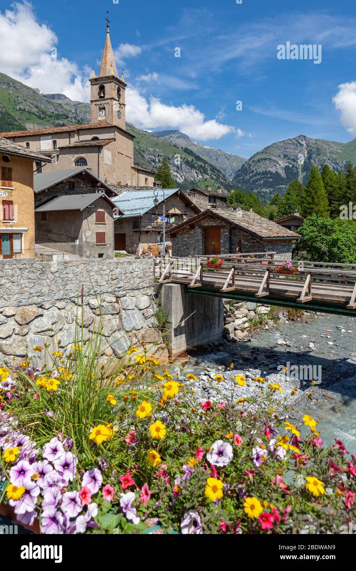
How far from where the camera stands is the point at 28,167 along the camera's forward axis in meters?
21.7

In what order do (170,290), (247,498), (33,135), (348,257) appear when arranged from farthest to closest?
(33,135) → (348,257) → (170,290) → (247,498)

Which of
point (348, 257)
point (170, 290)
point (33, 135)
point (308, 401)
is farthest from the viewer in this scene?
point (33, 135)

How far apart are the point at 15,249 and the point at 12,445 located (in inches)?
812

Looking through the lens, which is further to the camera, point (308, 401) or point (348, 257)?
point (348, 257)

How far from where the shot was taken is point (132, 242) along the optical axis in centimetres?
3656

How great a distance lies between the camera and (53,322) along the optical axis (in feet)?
46.6

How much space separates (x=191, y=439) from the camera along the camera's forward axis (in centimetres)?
315

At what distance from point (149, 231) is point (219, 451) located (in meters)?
34.6

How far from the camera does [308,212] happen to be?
61.0 metres

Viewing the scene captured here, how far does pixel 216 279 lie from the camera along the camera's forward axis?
18984 millimetres

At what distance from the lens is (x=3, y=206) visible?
2039cm

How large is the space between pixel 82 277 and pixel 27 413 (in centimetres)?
1270

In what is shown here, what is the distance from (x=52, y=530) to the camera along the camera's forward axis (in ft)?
7.51

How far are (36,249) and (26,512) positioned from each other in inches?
956

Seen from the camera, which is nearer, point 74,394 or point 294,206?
point 74,394

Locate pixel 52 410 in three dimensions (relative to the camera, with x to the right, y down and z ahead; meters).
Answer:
(-1.14, 1.14, 3.22)

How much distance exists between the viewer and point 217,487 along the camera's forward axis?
2.43 metres

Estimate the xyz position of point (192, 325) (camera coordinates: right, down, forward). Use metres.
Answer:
(0.75, 2.05, 18.34)

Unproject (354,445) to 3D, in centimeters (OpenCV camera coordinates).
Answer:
(495, 451, 998)

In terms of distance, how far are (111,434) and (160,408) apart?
21.6 inches

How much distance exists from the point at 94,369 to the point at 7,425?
890 millimetres

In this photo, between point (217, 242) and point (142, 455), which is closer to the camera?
point (142, 455)
